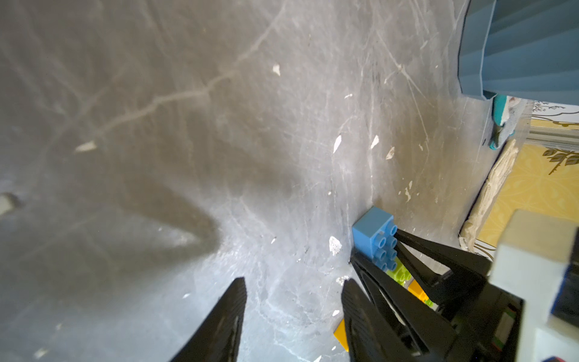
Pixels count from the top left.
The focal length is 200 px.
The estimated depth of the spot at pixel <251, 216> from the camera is 11 cm.
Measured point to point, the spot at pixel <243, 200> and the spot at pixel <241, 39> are 7 cm apart.
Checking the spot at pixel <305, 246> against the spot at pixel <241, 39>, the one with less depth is the spot at pixel <241, 39>.
